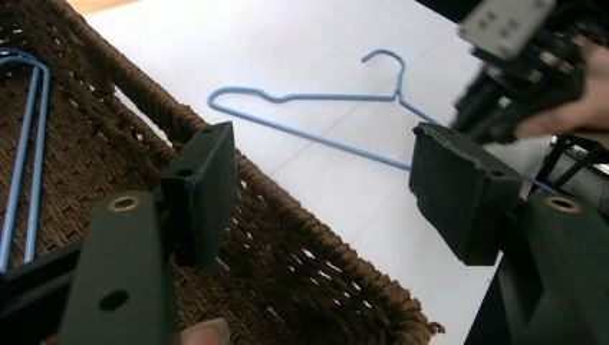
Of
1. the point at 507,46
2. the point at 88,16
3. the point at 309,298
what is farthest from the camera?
the point at 88,16

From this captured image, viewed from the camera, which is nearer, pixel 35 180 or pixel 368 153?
pixel 35 180

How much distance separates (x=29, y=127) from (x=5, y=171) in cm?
4.3

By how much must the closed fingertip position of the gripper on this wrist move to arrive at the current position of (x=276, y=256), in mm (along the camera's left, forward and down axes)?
(19, 53, 48)

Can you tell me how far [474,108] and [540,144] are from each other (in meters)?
0.185

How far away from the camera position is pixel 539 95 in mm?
238

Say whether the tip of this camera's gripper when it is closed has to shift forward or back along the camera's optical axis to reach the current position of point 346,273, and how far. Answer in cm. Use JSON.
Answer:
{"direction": "forward", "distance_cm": 1.8}

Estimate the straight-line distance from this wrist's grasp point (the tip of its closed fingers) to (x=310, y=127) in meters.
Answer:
0.221

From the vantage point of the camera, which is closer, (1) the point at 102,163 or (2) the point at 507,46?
(2) the point at 507,46

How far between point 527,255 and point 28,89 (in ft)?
1.219

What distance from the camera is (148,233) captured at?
6.7 centimetres

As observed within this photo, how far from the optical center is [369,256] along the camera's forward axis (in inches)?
10.01

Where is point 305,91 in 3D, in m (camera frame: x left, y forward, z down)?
(-0.001, 0.355, -0.093)

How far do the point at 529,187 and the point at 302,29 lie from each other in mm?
339

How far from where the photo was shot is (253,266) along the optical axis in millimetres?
192

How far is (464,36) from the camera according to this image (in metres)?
0.235

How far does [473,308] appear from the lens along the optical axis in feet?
0.808

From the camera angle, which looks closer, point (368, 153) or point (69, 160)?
point (69, 160)

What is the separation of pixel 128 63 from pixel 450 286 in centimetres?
27.8

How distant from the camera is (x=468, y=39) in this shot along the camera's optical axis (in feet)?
0.761

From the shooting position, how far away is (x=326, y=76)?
0.377 m

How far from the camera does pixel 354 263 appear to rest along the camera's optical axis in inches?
4.81

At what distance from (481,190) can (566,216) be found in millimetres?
17

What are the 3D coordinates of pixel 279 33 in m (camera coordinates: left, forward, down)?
(0.033, 0.409, -0.183)

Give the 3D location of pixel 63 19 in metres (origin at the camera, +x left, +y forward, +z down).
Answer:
(0.147, 0.189, -0.094)

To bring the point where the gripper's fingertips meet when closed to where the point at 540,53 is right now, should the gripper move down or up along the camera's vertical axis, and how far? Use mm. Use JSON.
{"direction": "up", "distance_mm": 76}

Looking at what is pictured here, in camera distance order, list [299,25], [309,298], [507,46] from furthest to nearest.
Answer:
[299,25], [507,46], [309,298]
